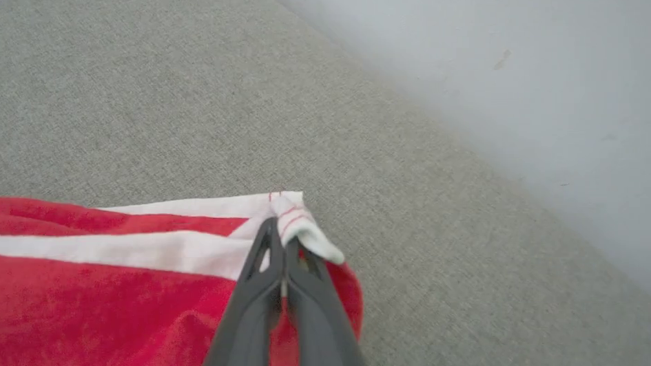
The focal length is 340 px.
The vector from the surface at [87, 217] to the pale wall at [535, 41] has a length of 348mm.
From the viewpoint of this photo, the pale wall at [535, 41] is 302mm away.
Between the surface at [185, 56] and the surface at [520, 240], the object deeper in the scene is the surface at [185, 56].
